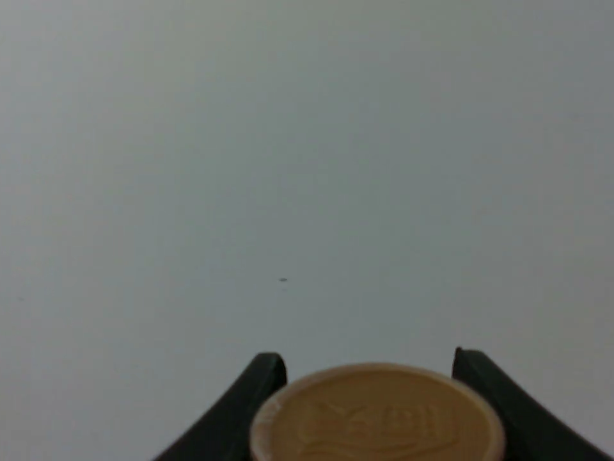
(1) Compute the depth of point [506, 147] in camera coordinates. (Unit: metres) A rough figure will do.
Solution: 0.39 m
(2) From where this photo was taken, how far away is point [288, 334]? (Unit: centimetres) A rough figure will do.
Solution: 47 cm
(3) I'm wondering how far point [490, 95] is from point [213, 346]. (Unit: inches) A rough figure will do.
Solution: 12 in
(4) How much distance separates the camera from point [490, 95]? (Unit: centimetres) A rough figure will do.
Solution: 39 cm
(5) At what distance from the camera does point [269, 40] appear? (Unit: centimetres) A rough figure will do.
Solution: 44 cm
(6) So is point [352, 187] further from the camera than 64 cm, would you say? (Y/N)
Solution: N
